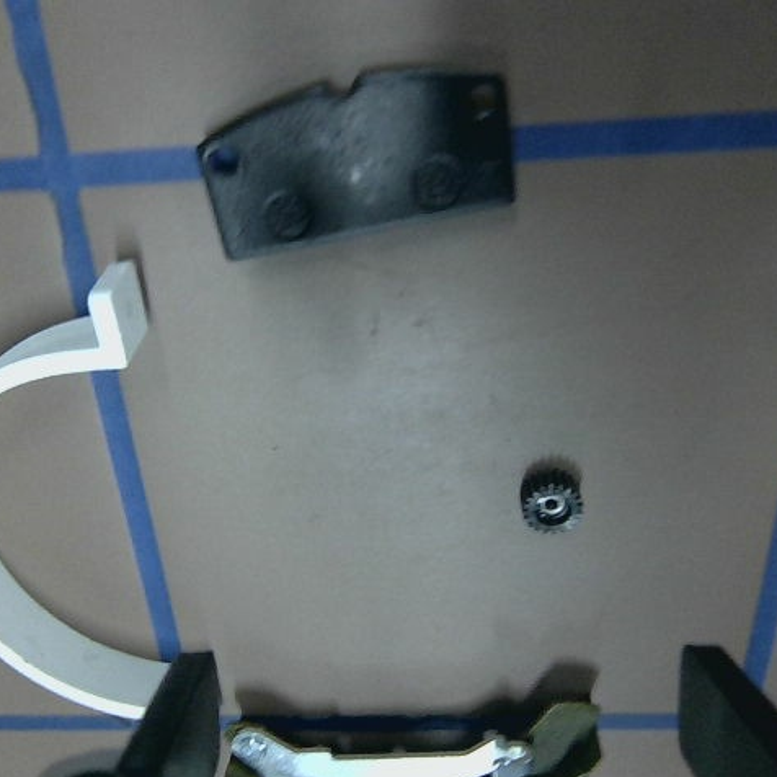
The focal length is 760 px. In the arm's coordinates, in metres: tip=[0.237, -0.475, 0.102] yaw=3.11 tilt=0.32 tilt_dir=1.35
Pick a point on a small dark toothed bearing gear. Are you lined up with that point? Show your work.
Small dark toothed bearing gear: pixel (552, 505)
Going straight down, the gripper lands at: (441, 422)
Error right in the picture ≈ 0.040 m
Error up in the picture ≈ -0.031 m
Picture right, in the arm's axes = (cos(yaw), sin(yaw)) = (cos(3.11), sin(3.11)) = (-1.000, 0.032)
Picture up, in the arm's axes = (-sin(yaw), cos(yaw)) = (-0.032, -1.000)
Move = error right · picture right + error up · picture up = 0.040 · (-1.000, 0.032) + (-0.031) · (-0.032, -1.000) = (-0.039, 0.032) m
New position = tip + move = (0.237, -0.475) + (-0.039, 0.032) = (0.198, -0.443) m
Distance to move = √((-0.039)² + 0.032²) = 0.050 m
Lined up (within 0.02 m)? 0.050 ≥ 0.02, so no
